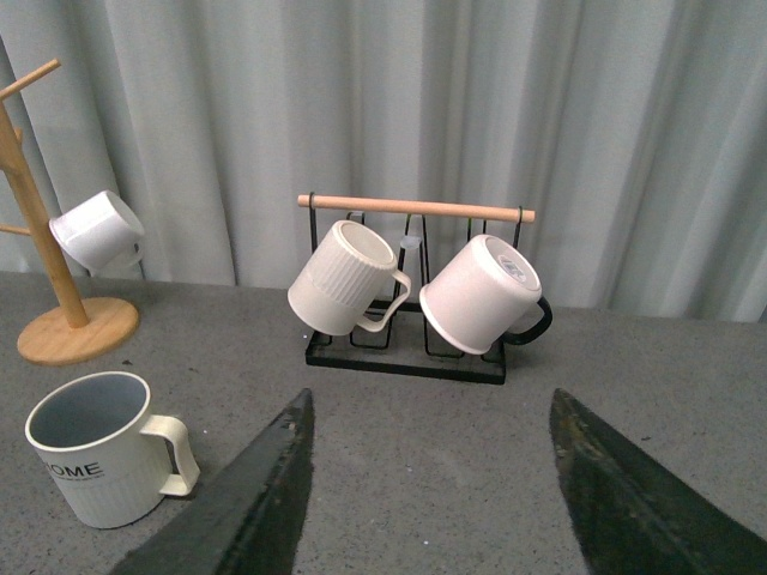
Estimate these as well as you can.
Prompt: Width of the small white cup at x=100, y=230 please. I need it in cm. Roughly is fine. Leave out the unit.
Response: 8

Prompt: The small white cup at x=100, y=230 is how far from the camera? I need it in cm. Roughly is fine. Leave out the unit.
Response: 51

